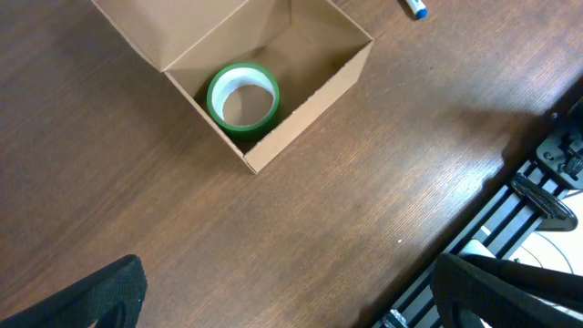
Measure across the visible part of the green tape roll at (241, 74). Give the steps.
Physical span ≈ 9.6 cm
Edges: (243, 63), (243, 139)
Apparent span = 139 − 63 = 76 px
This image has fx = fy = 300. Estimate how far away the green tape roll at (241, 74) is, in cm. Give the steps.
Depth = focal length × physical span / apparent span = 300 × 9.6 / 76 = 37.9 cm
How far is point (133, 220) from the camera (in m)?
0.39
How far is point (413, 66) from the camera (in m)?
0.42
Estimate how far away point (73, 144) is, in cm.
40.9
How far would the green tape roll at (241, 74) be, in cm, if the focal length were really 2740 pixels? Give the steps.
Depth = focal length × physical span / apparent span = 2740 × 9.6 / 76 = 346.1 cm
